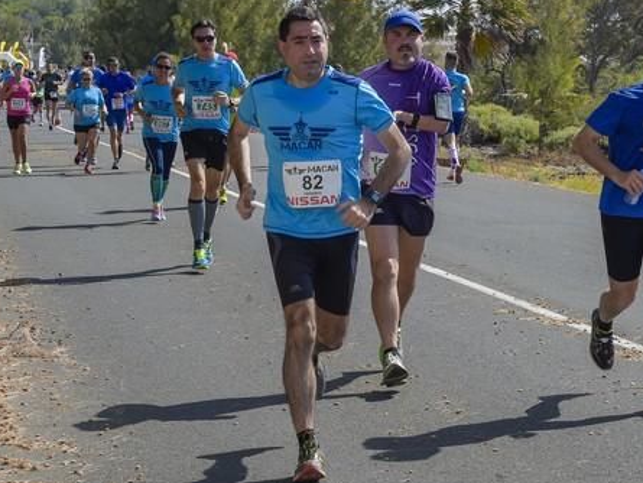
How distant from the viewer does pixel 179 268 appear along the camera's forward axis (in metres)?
11.2

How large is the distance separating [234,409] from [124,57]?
199 feet

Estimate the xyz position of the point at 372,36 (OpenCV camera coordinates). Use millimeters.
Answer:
(2063, -8346, 51515)

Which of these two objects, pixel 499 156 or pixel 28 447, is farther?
pixel 499 156

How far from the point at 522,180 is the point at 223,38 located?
104 feet

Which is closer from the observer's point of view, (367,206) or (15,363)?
(367,206)

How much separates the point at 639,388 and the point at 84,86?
646 inches

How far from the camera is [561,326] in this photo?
8666mm

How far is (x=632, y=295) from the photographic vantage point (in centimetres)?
683

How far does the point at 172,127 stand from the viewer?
13.4 metres

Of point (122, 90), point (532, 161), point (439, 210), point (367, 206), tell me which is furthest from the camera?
point (532, 161)

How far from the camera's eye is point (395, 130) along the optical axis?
18.5 feet

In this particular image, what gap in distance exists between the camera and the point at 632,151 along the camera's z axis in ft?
21.6

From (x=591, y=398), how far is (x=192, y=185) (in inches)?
212

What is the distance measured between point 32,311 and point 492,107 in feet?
110

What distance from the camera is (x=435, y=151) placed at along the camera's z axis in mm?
7290

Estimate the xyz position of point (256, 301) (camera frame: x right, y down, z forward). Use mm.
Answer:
(-496, 457, 9609)

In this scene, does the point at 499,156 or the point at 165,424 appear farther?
the point at 499,156

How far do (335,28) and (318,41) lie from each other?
4547cm

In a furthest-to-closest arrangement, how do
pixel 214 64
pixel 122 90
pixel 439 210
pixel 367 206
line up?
pixel 122 90 → pixel 439 210 → pixel 214 64 → pixel 367 206

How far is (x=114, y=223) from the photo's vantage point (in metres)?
14.4

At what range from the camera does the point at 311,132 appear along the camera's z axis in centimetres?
556

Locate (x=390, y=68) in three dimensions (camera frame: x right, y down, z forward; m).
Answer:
(0.39, -0.98, 7.16)
